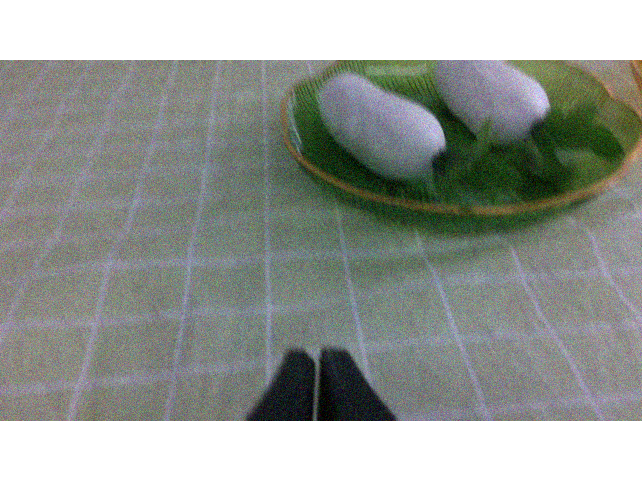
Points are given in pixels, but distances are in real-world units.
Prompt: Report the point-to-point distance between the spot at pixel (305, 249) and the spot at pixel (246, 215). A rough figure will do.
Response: The Euclidean distance from the spot at pixel (305, 249) to the spot at pixel (246, 215) measures 6 centimeters.

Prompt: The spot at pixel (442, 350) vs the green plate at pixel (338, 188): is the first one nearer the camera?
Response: Yes

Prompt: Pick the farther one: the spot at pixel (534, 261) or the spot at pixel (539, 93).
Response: In terms of distance to the camera, between the spot at pixel (534, 261) and the spot at pixel (539, 93) the larger belongs to the spot at pixel (539, 93).

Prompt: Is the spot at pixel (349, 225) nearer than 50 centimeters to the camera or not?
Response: Yes

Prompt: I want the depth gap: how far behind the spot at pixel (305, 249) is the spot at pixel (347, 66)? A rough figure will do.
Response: With the spot at pixel (305, 249) set to zero depth, the spot at pixel (347, 66) sits at 13 centimeters.

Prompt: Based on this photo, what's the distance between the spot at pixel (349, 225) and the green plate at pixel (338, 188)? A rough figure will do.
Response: The green plate at pixel (338, 188) lies at a distance from the spot at pixel (349, 225) of about 3 centimeters.

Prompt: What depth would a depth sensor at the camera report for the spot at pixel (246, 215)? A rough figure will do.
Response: The spot at pixel (246, 215) appears at a camera distance of 36 centimeters.

